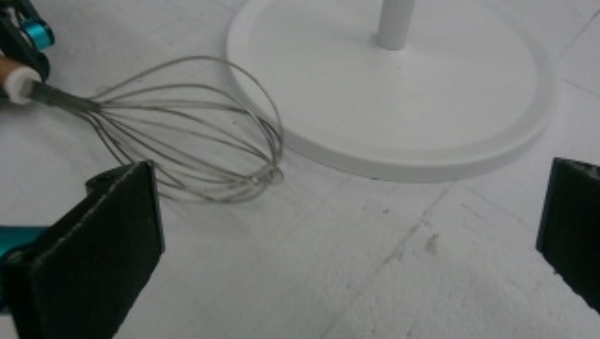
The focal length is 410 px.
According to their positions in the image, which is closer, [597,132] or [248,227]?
[248,227]

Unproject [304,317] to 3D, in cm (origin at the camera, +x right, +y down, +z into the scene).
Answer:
(0.2, 5.4, 15.1)

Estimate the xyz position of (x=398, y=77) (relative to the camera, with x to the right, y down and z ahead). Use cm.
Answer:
(5.6, -5.3, 23.2)

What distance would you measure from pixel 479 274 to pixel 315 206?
0.073 m

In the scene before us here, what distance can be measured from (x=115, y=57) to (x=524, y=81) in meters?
0.249

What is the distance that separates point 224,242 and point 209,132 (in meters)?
0.067

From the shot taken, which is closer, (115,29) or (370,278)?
(370,278)

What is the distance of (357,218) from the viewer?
0.589ft

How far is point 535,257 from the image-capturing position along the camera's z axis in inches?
6.85

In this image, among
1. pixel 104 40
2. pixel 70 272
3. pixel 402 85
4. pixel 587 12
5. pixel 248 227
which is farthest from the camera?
pixel 587 12

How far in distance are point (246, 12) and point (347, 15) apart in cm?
6.8

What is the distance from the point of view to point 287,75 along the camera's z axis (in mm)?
225

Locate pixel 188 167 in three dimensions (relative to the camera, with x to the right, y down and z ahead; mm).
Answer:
(-53, -1, 195)

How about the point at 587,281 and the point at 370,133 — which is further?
the point at 370,133

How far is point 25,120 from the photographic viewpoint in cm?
21.5

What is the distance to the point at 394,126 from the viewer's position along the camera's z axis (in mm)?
207

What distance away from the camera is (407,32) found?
9.71 inches

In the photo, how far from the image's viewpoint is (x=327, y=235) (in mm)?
173

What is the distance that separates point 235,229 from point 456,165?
10.9 centimetres

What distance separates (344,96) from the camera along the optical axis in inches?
8.58

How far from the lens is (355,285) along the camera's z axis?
0.160m

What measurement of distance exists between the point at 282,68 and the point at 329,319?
5.45 inches

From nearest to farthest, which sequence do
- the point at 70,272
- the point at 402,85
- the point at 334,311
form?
the point at 70,272
the point at 334,311
the point at 402,85
